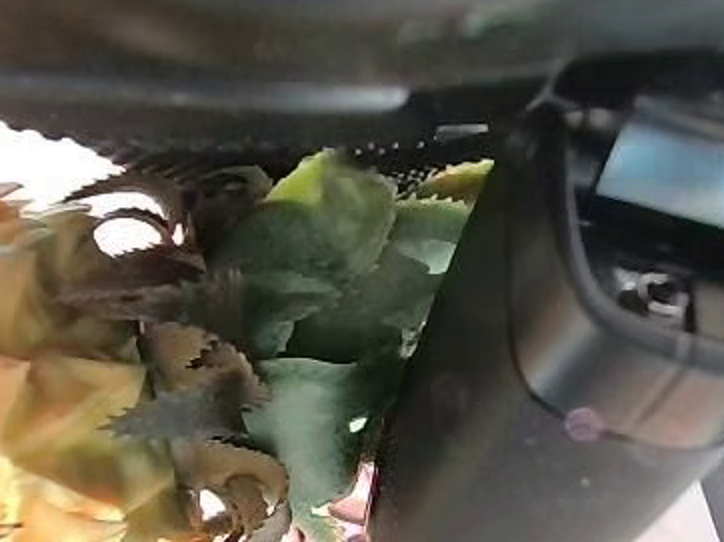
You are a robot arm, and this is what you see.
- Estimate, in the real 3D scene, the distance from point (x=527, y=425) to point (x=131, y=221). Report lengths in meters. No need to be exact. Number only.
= 0.06
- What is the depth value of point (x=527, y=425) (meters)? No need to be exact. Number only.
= 0.06
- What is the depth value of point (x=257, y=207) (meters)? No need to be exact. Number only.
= 0.08
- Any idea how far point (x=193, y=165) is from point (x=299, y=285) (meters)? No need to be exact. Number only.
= 0.02
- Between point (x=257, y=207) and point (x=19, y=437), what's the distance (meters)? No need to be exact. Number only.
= 0.04
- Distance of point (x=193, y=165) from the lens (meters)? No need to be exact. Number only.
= 0.08
